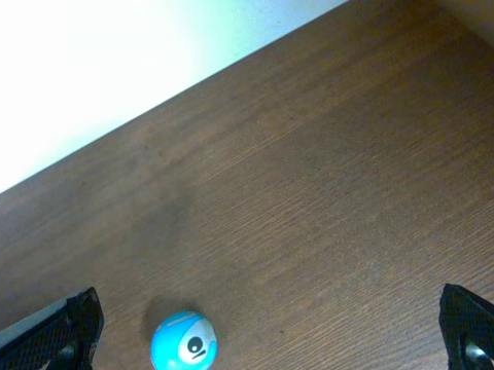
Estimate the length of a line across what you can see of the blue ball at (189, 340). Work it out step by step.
Real size ≈ 5.6 cm
Edges: (152, 340), (216, 340)
Size in pixels = 216 − 152 = 64 px
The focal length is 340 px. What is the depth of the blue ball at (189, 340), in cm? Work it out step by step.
Depth = focal length × real size ÷ size in pixels = 340 × 5.6 ÷ 64 = 29.7 cm
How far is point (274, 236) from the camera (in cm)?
36.4
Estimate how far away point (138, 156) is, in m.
0.44
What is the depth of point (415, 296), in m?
0.32
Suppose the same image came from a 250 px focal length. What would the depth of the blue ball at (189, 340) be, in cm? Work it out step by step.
Depth = focal length × real size ÷ size in pixels = 250 × 5.6 ÷ 64 = 21.9 cm
